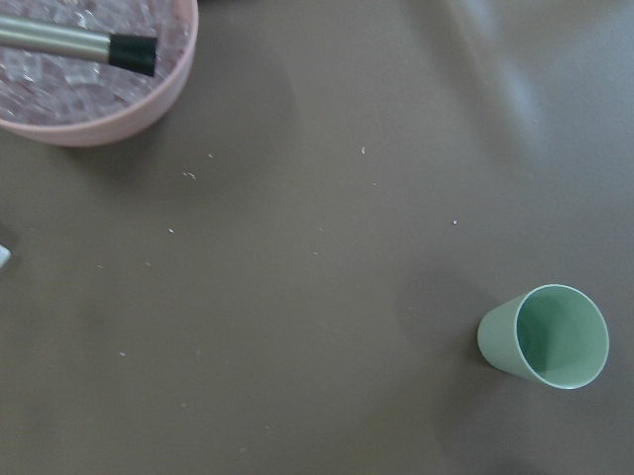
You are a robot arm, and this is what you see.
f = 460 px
Not the pixel distance, the real one: how far is pixel (155, 408) from pixel (318, 89)?
A. 21.2 inches
B. 12.9 inches
C. 7.8 inches
D. 35.0 inches
-> B. 12.9 inches
Not the pixel distance, the real one: how far is pixel (599, 73) from pixel (389, 245)?
A. 9.0 inches
B. 18.0 inches
C. 25.4 inches
D. 12.7 inches
-> D. 12.7 inches
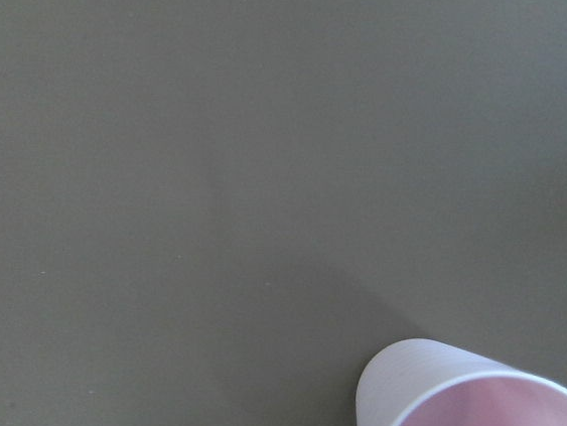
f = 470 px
Not the pixel distance, the real one: how far is pixel (148, 116) from pixel (406, 364)?
A. 9.4 inches
B. 6.2 inches
C. 4.2 inches
-> B. 6.2 inches
Not the pixel distance, the real one: how far is pixel (309, 362) from pixel (535, 93)?
A. 3.7 inches
B. 6.5 inches
C. 11.4 inches
D. 2.1 inches
-> B. 6.5 inches
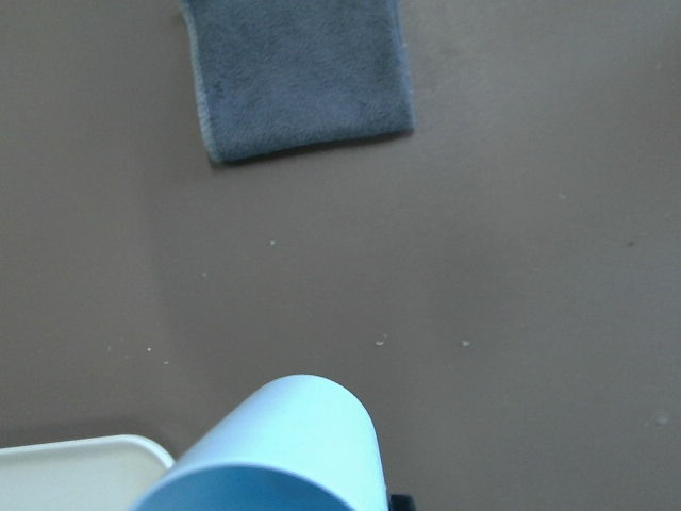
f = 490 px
Not the pixel distance, the real one: how far is pixel (94, 184) from pixel (490, 423)?
A. 7.2 inches
B. 4.8 inches
C. 15.9 inches
D. 10.7 inches
-> D. 10.7 inches
Not the pixel distance, the real one: how far is pixel (518, 380) from pixel (183, 76)?
A. 10.5 inches
B. 20.8 inches
-> A. 10.5 inches
